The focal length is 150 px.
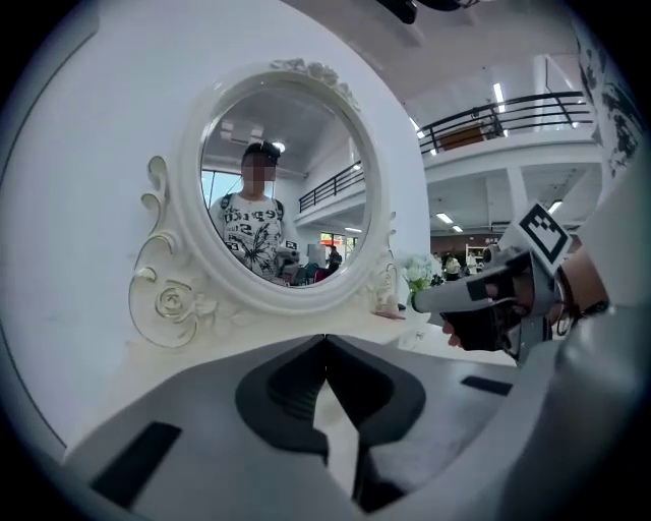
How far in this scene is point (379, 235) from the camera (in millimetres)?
435

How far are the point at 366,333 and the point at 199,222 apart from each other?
0.38m

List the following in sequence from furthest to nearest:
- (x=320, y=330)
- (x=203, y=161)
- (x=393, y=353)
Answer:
1. (x=320, y=330)
2. (x=203, y=161)
3. (x=393, y=353)

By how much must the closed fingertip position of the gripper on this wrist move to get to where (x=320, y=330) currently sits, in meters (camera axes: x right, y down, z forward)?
(-0.018, 0.108, 0.227)

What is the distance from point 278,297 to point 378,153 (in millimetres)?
512

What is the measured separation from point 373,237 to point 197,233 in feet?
1.35

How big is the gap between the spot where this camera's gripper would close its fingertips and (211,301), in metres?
0.22

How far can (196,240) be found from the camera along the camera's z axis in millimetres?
192

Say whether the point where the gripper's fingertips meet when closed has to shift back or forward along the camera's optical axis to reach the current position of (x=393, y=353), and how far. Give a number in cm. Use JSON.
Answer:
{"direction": "back", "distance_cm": 3.8}

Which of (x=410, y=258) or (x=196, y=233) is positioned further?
(x=410, y=258)

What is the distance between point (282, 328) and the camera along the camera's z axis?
28.6cm

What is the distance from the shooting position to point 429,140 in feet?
7.75

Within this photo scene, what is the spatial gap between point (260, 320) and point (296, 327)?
0.253 feet

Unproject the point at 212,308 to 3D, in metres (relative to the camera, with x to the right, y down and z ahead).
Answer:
(-0.184, 0.079, 0.211)

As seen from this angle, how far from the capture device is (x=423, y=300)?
13.8 centimetres

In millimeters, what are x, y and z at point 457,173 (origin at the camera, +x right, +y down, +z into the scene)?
(2271, -1501, 1944)

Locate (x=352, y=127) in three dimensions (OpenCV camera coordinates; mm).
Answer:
(89, -434, 405)

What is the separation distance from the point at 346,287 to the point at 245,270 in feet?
0.73

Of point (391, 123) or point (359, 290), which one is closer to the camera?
point (359, 290)

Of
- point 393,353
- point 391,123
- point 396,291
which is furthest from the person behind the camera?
point 391,123

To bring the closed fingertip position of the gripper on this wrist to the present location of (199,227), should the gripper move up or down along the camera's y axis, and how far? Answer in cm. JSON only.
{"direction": "up", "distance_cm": 10.4}

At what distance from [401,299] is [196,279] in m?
0.60

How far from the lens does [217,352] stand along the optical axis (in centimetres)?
21.0

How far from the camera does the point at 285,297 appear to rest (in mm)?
272

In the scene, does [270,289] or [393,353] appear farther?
[270,289]

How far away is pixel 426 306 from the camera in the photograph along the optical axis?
0.13 metres

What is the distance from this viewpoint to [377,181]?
439 millimetres
